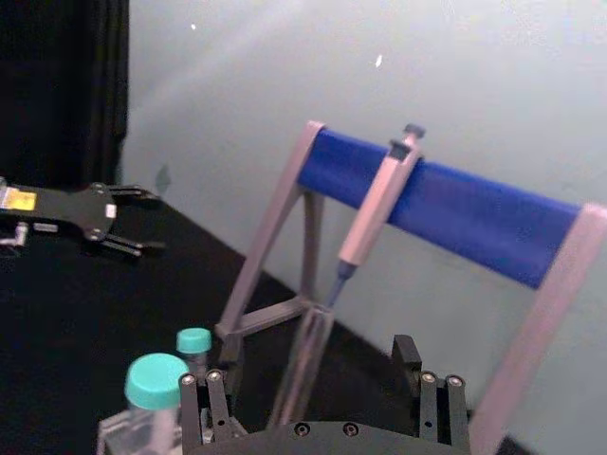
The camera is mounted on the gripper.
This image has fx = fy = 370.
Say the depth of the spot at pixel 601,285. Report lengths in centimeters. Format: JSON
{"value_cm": 35.1}
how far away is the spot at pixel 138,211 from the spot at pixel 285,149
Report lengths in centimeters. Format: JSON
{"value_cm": 37.0}
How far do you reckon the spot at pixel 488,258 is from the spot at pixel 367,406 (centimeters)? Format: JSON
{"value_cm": 22.0}
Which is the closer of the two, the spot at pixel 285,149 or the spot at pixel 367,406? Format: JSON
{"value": "spot at pixel 367,406"}
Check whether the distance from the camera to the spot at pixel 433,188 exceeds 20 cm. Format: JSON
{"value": true}
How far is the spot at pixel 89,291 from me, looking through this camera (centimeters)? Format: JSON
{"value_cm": 48.8}
